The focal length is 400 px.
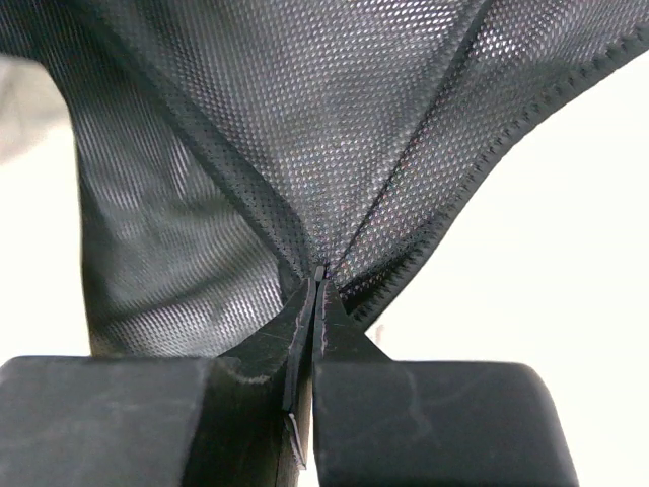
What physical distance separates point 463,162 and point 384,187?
0.034 m

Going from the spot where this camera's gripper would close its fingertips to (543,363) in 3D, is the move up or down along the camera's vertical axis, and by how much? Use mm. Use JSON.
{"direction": "down", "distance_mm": 40}

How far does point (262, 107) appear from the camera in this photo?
0.596ft

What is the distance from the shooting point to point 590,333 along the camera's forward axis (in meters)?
0.184

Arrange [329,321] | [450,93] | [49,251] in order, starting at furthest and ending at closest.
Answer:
1. [49,251]
2. [450,93]
3. [329,321]

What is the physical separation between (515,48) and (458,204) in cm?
6.8

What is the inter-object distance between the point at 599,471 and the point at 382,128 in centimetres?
19.2

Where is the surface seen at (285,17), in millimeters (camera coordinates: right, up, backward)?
(-21, 99, -175)

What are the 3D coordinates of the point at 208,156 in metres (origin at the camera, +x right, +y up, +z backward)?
(-0.058, 0.040, -0.186)

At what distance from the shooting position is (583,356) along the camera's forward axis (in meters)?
0.186

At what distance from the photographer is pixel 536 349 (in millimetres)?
188

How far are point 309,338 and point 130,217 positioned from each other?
14.9 centimetres

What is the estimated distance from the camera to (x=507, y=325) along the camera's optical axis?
18.8 cm

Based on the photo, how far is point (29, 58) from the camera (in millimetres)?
195

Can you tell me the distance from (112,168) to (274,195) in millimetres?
89

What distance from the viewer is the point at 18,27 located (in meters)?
0.191

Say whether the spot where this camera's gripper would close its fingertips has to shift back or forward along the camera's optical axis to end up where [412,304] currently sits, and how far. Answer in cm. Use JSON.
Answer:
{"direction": "forward", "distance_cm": 4.3}

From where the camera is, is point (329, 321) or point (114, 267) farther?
point (114, 267)

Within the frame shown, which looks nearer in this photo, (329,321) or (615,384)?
(329,321)

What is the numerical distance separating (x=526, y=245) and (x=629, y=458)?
11.5 cm

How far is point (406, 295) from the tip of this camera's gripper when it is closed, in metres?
0.060

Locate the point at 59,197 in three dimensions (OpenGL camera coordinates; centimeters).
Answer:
(-13.9, 2.2, -20.1)

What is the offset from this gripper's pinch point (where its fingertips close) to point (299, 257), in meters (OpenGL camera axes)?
(-0.009, 0.011, -0.030)

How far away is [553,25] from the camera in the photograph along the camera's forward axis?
0.514ft

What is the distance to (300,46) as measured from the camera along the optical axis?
176 millimetres

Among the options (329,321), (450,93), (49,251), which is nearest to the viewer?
(329,321)
